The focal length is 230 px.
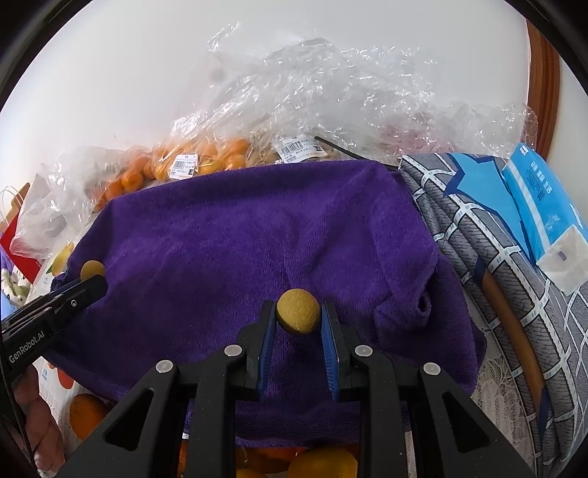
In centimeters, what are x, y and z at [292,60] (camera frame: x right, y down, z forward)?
(-0.8, -26.8, 23.7)

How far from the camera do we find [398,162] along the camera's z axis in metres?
0.212

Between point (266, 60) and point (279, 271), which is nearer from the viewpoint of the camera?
point (279, 271)

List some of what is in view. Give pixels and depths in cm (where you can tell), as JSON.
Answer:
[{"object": "purple towel", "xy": [257, 239], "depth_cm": 18.5}, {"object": "blue packet", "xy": [540, 206]}, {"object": "grey patterned cloth", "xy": [496, 276]}, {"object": "similar yellow-brown fruit", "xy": [298, 311], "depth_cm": 11.1}]

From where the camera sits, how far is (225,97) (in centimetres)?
27.3

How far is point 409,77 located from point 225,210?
1.028ft

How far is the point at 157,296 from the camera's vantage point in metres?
0.153

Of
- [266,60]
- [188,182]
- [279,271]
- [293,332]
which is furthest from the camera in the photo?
[266,60]

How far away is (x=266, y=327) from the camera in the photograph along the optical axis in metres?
0.092

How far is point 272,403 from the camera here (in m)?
0.101

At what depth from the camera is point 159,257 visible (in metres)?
0.181

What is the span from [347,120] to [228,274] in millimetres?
233

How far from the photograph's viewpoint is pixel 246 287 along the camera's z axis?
154mm

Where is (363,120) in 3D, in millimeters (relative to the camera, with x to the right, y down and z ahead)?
(84, -169, 251)

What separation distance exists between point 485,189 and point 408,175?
0.273ft

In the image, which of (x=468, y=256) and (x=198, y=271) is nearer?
(x=468, y=256)

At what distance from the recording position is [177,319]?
0.140 metres

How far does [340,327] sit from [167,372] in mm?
71
